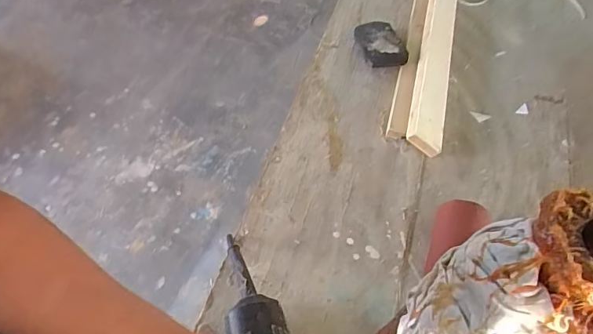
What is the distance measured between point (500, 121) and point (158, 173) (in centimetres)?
110.5

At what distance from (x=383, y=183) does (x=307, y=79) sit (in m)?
0.200

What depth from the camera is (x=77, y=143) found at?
158.6 cm

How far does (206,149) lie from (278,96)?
0.324m

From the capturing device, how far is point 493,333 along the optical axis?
0.239m

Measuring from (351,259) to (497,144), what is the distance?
11.00 inches

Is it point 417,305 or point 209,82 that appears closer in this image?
point 417,305

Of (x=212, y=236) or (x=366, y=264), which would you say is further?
(x=212, y=236)

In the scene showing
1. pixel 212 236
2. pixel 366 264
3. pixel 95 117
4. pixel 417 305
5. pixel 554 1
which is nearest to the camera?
pixel 417 305

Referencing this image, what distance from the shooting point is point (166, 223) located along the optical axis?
1394 mm

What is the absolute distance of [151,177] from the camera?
4.800ft

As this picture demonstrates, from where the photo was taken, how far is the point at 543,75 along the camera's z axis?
703 millimetres

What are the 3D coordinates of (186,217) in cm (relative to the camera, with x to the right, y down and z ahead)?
(-33.9, 15.6, 140.3)

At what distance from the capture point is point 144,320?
33.8 cm

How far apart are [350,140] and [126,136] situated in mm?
1157

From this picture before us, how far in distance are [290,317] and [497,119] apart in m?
0.412

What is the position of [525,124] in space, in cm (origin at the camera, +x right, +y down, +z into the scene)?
(32.7, -6.1, 65.1)

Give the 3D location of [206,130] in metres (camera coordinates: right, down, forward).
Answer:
(-0.309, -0.125, 1.569)

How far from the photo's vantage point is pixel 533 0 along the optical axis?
793 millimetres

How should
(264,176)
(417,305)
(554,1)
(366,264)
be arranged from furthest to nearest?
(554,1) → (264,176) → (366,264) → (417,305)

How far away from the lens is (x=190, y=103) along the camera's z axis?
1626mm

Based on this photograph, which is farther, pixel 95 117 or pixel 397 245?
pixel 95 117

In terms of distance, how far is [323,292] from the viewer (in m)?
0.506
